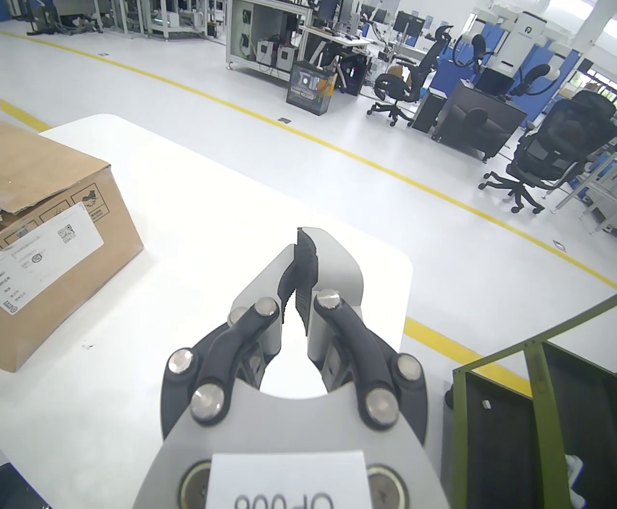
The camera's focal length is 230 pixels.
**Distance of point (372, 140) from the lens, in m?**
I'd say 2.556 m.

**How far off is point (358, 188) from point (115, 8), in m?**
About 5.520 m apart.

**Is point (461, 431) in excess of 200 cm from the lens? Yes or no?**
No

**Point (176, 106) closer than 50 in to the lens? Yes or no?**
No

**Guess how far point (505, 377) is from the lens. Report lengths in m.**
1.052 m from the camera.

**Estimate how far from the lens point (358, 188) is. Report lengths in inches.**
It's 72.9 in away.

